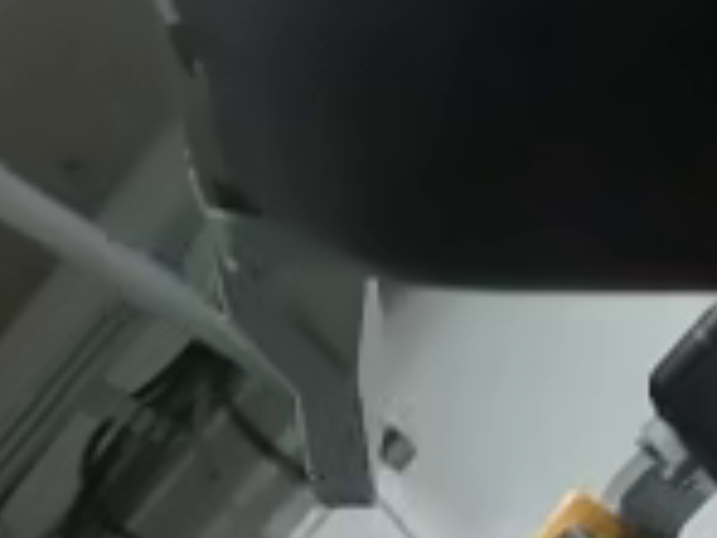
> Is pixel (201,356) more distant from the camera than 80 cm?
yes
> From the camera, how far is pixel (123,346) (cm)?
about 190 cm
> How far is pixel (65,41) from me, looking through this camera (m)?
about 2.34 m
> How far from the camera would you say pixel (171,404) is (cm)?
about 196 cm
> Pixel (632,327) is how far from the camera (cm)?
about 172 cm
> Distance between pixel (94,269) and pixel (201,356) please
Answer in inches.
about 12 in
